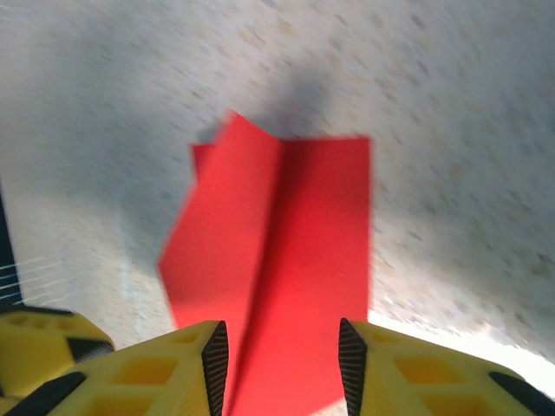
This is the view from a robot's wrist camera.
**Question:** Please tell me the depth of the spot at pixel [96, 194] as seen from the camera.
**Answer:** 11.3 inches.

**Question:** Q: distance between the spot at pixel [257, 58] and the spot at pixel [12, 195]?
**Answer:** 21.5 inches.

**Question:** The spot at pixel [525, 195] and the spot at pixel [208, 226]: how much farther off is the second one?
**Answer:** 2.0 inches.

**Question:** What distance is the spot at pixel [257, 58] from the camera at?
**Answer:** 5.6 inches.

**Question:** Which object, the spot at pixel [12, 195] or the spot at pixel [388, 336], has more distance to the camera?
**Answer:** The spot at pixel [12, 195].

